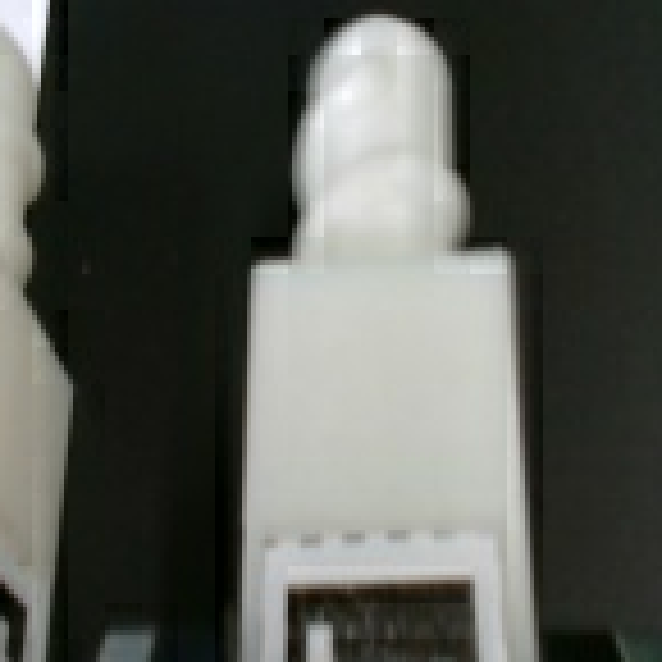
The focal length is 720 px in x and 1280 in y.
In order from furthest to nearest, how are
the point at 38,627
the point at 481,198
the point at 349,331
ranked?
the point at 481,198 → the point at 38,627 → the point at 349,331

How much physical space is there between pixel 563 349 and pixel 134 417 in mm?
69

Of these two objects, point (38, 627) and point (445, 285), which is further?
point (38, 627)

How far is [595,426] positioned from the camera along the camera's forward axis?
0.111 metres

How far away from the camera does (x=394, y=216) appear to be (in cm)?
8.1

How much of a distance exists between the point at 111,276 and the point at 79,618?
0.108ft

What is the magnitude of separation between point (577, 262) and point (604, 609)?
1.27 inches

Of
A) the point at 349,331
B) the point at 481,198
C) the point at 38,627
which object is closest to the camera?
the point at 349,331

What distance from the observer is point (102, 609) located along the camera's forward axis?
0.109 metres

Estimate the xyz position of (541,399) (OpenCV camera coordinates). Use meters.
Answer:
(0.033, 0.006, 0.113)

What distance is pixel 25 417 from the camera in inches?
3.92

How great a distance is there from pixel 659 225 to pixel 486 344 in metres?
0.059

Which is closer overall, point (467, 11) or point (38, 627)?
point (38, 627)

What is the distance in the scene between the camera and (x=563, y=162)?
0.124 metres

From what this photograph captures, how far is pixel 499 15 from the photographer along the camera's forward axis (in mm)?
133

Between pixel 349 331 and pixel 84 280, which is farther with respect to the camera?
pixel 84 280

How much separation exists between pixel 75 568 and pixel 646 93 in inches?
4.13

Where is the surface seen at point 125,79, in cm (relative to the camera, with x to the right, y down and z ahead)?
(-3.8, -2.6, 13.4)

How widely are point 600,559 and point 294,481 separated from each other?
55 millimetres

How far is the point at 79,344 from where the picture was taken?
0.121m

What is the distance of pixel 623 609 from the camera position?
10.4 cm

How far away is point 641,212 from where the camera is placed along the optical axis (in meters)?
0.120

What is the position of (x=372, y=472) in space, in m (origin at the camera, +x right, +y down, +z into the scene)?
(0.004, 0.008, 0.072)
